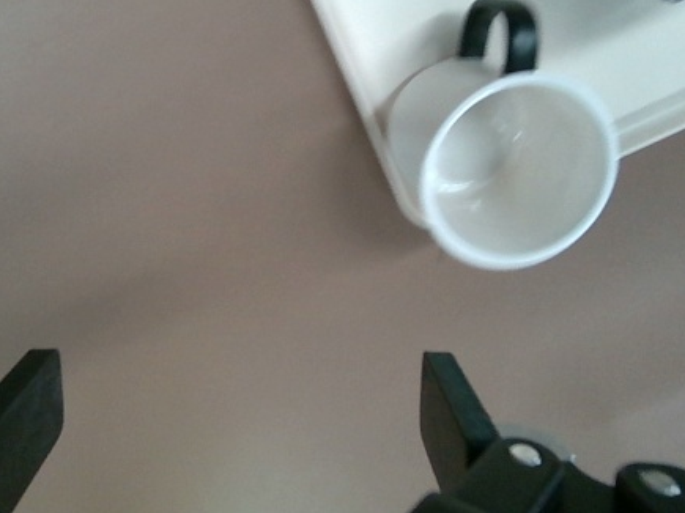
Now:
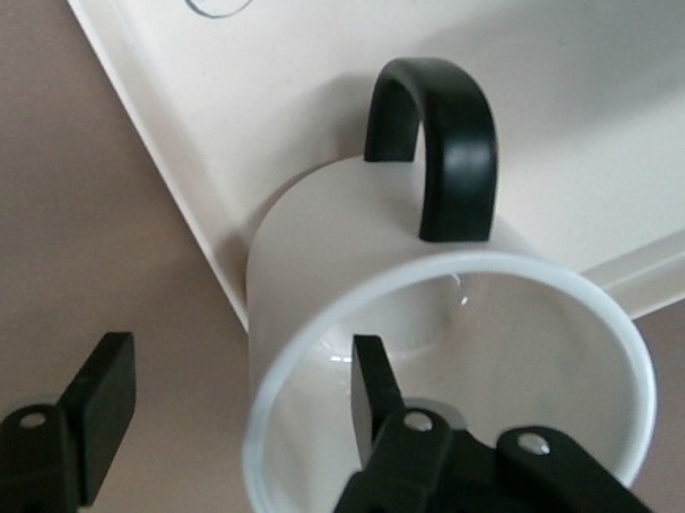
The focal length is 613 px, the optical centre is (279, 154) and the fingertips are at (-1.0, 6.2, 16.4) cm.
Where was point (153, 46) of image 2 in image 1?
out of view
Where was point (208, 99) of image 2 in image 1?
[368, 27]
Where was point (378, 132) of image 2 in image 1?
[466, 40]
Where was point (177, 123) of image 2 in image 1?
[350, 40]
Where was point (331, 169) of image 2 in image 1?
[437, 65]
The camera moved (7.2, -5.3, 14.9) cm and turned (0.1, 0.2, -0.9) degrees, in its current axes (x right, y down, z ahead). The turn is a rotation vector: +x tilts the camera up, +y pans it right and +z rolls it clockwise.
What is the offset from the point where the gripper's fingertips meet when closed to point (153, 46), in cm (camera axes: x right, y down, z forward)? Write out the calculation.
Match in image 1: out of view, so can't triangulate
Estimated depth ≈ 18.8 cm
Right of the camera = (x − centre x) × depth / focal length = (153 − 279) × 18.8 / 613 = -3.9 cm
Down from the camera = (y − centre y) × depth / focal length = (46 − 154) × 18.8 / 613 = -3.3 cm
From the fingertips = (right, down, depth) − fingertips = (-3.9, -3.3, 18.8) − (-1.0, 6.2, 16.4) = (-2.9, -9.5, 2.4) cm
Between the fingers? no
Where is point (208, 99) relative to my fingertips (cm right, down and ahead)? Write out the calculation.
Match in image 1: (368, 27)
Lens distortion: small
With the camera's turn undone = (368, 27) rotated by (-0.1, -0.2, 0.9) degrees = (368, 30)
Shift in x = 368 − 208 = 160 px
Pixels from centre = 368 − 279 = 89 px
Depth = (focal length × move right − pixels from centre × move ahead) / shift = (613 × 7.2 − 89 × 14.9) / 160 = (4413.6 − 1326.1) / 160 = 3087.5 / 160 = 19.3 cm
Right of the camera = (x − centre x) × depth / focal length = (208 − 279) × 19.3 / 613 = -2.2 cm
Down from the camera = (y − centre y) × depth / focal length = (99 − 154) × 19.3 / 613 = -1.7 cm
From the fingertips = (right, down, depth) − fingertips = (-2.2, -1.7, 19.3) − (-1.0, 6.2, 16.4) = (-1.2, -7.9, 2.9) cm
Between the fingers? no
